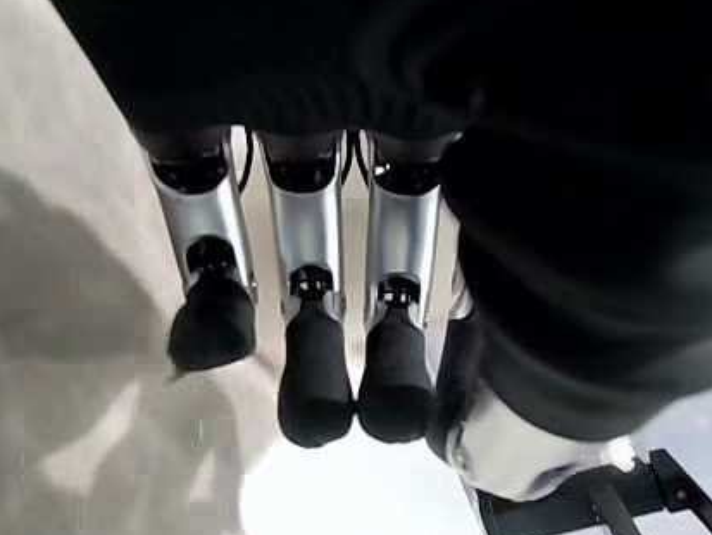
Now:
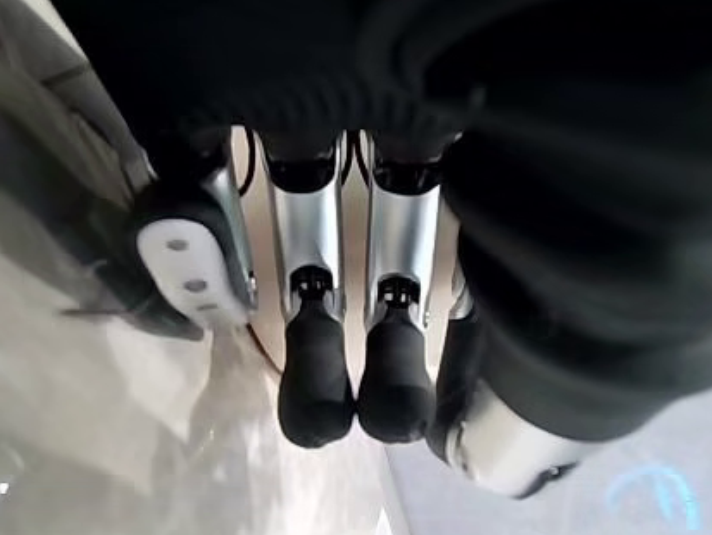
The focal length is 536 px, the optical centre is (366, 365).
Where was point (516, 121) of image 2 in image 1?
on the gripper
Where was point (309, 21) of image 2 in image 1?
on the gripper
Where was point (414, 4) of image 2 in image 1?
on the gripper
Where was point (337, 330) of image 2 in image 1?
on the gripper
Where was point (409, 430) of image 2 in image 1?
on the gripper
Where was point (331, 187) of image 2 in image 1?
on the gripper
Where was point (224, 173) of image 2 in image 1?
on the gripper
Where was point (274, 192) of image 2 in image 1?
on the gripper
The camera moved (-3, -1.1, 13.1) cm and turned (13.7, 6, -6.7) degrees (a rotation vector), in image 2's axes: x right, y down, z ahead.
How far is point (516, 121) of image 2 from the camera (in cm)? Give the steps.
Match in image 1: it moves with the camera, so can't triangulate
Depth by eye ~ 5.2 cm
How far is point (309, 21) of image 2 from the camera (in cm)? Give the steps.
Match in image 1: it moves with the camera, so can't triangulate
Depth by eye ~ 5.5 cm
